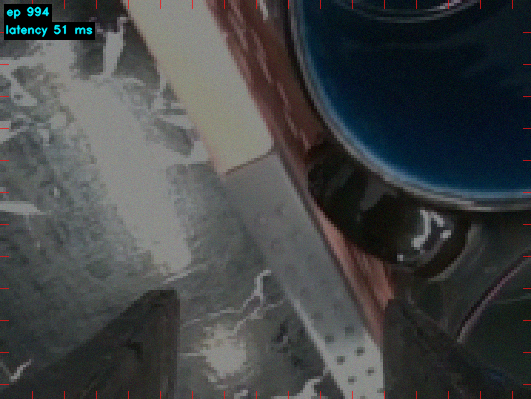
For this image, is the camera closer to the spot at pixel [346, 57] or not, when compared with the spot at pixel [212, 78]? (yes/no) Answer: no
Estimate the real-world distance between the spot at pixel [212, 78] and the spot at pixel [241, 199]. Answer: My estimate is 2.3 cm.
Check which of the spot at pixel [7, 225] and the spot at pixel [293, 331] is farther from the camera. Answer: The spot at pixel [293, 331], I'd say.
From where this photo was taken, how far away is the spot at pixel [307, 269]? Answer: It's roughly 14.2 cm from the lens.
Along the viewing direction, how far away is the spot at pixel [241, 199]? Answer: Depth: 13.3 cm.
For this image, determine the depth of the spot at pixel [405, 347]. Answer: 11.9 cm from the camera.
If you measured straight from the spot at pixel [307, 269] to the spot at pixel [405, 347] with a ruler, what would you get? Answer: roughly 2.9 cm
